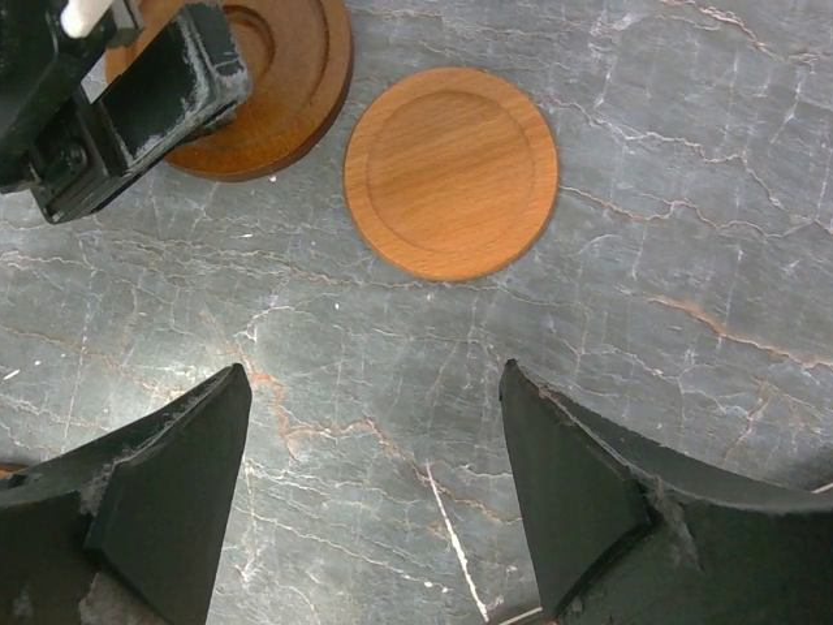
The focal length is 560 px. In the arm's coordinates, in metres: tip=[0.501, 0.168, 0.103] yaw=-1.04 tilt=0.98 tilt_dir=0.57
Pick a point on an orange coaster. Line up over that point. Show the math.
Orange coaster: at (449, 162)
Spot straight below the gripper: (387, 372)
Error right in the image ≈ 0.027 m
Error up in the image ≈ 0.087 m
Image right, in the arm's axes = (cos(yaw), sin(yaw)) = (cos(-1.04), sin(-1.04)) = (0.506, -0.862)
Image up, in the arm's axes = (-sin(yaw), cos(yaw)) = (0.862, 0.506)
Move = error right × image right + error up × image up = 0.027 × (0.506, -0.862) + 0.087 × (0.862, 0.506) = (0.089, 0.021) m
Goal = tip + move = (0.501, 0.168) + (0.089, 0.021) = (0.590, 0.189) m
Distance to move = √(0.089² + 0.021²) = 0.091 m
Lined up already (within 0.02 m)? 0.091 ≥ 0.02, so no
